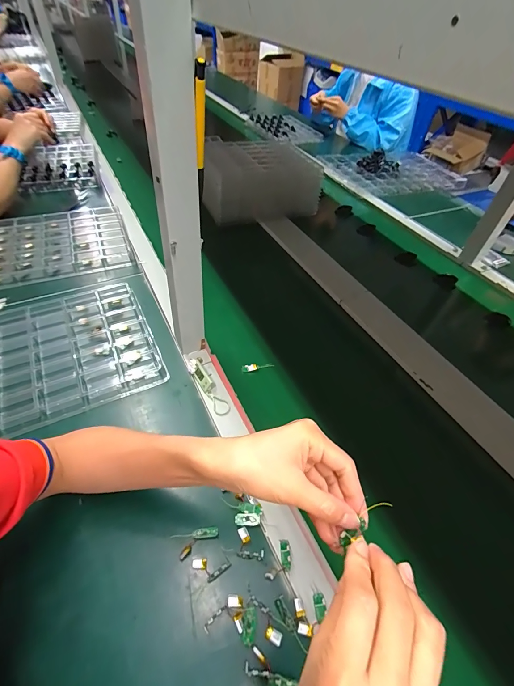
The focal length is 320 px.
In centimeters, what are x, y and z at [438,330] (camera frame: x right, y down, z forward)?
(58.1, -4.1, 105.4)

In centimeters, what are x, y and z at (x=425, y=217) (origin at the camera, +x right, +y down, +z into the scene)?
(49.1, -36.8, 95.4)

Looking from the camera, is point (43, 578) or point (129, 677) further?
point (43, 578)

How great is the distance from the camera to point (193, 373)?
1.687ft

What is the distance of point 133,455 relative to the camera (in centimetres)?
30.4

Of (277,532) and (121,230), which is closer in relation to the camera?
(277,532)

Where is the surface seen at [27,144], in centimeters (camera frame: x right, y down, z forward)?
(-60.5, -52.4, 83.4)

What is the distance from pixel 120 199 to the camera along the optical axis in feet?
2.877

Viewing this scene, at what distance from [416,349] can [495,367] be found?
64.6 cm

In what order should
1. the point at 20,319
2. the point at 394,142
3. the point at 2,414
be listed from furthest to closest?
the point at 394,142 → the point at 20,319 → the point at 2,414

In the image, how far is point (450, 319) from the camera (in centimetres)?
101.3

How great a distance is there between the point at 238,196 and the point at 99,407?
0.603 metres

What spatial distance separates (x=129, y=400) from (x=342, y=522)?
1.136 feet

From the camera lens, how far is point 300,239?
2.621ft

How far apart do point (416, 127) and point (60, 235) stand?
7.947 ft

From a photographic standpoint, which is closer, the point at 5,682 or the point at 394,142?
the point at 5,682

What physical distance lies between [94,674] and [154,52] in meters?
0.531

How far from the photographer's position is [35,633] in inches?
12.09

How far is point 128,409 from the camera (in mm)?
468

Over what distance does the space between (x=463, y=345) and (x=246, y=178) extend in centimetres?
84.7

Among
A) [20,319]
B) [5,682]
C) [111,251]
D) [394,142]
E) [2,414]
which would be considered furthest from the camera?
[394,142]

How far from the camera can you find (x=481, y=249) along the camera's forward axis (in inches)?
30.86

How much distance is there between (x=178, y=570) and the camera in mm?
348
